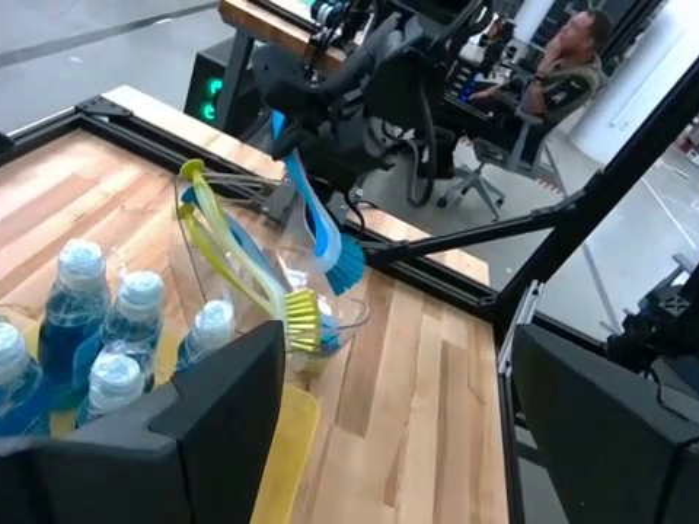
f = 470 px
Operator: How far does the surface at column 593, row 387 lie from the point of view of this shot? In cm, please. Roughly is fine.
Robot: 7 cm
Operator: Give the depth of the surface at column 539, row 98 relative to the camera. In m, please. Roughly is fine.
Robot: 2.43 m
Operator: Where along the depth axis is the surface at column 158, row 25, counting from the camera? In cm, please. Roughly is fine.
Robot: 338 cm
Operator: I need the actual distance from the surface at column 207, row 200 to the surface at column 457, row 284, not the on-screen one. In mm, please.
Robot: 449 mm
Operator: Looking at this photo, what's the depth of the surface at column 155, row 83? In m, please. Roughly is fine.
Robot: 2.74 m
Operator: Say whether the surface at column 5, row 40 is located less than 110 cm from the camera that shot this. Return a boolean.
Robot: false
